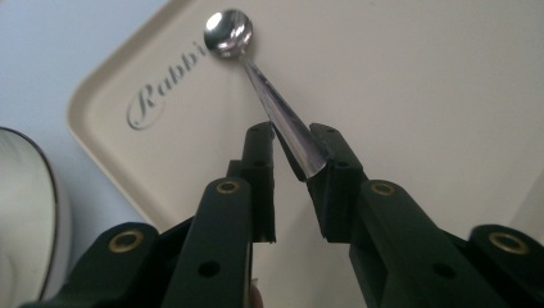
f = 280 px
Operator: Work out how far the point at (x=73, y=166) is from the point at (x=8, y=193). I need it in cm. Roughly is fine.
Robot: I'd say 4 cm.
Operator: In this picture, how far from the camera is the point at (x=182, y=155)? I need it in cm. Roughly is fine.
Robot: About 17 cm.
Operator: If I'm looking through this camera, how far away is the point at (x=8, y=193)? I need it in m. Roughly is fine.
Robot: I'd say 0.18 m.
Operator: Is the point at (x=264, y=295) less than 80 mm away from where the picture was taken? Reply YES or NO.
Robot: NO.
